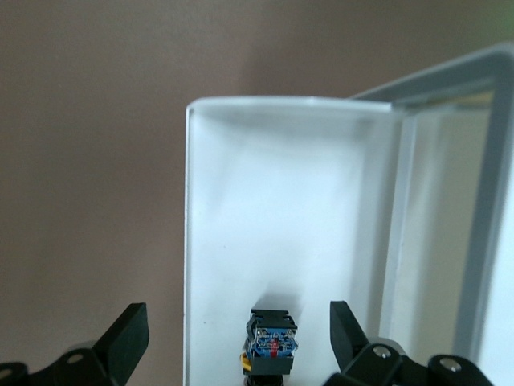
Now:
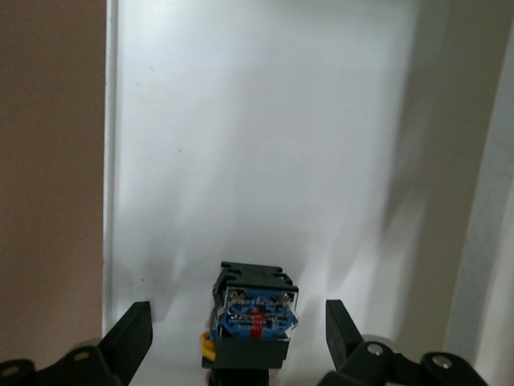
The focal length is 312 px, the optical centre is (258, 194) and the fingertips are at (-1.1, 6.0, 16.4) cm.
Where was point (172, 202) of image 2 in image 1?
[220, 276]
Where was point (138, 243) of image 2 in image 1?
[202, 301]
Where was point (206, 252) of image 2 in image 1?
[242, 305]
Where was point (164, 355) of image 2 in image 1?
[218, 368]
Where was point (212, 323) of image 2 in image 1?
[247, 347]
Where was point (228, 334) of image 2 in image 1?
[257, 355]
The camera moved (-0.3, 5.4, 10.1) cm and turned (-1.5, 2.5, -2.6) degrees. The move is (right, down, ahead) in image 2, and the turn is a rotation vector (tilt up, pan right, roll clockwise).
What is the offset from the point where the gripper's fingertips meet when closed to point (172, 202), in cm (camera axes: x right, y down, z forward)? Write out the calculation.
Same point in image 1: (220, 276)
Lens distortion: small
Corrected for the turn = (220, 276) rotated by (1.5, -2.5, 2.6) degrees = (203, 266)
Shift in y = 266 − 202 = 64 px
Pixels from centre = 266 − 194 = 72 px
Depth = (focal length × move down − pixels from centre × move ahead) ÷ shift = (312 × 5.4 − 72 × 10.1) ÷ 64 = (1684.8 − 727.2) ÷ 64 = 957.6 ÷ 64 = 15.0 cm
Right of the camera = (x − centre x) × depth ÷ focal length = (172 − 258) × 15.0 ÷ 312 = -4.1 cm
Down from the camera = (y − centre y) × depth ÷ focal length = (202 − 194) × 15.0 ÷ 312 = 0.4 cm
Offset = (right, down, depth) − fingertips = (-4.1, 0.4, 15.0) − (-1.1, 6.0, 16.4) = (-3.0, -5.6, -1.4) cm
Would the fingertips close on that exact spot? no
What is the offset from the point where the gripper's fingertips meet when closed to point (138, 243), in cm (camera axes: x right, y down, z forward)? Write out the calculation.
Same point in image 1: (202, 301)
Lens distortion: small
Corrected for the turn = (202, 301) rotated by (1.5, -2.5, 2.6) degrees = (184, 290)
Shift in y = 290 − 243 = 47 px
Pixels from centre = 290 − 194 = 96 px
Depth = (focal length × move down − pixels from centre × move ahead) ÷ shift = (312 × 5.4 − 96 × 10.1) ÷ 47 = (1684.8 − 969.6) ÷ 47 = 715.2 ÷ 47 = 15.2 cm
Right of the camera = (x − centre x) × depth ÷ focal length = (138 − 258) × 15.2 ÷ 312 = -5.8 cm
Down from the camera = (y − centre y) × depth ÷ focal length = (243 − 194) × 15.2 ÷ 312 = 2.4 cm
Offset = (right, down, depth) − fingertips = (-5.8, 2.4, 15.2) − (-1.1, 6.0, 16.4) = (-4.7, -3.6, -1.2) cm
Would the fingertips close on that exact spot? no
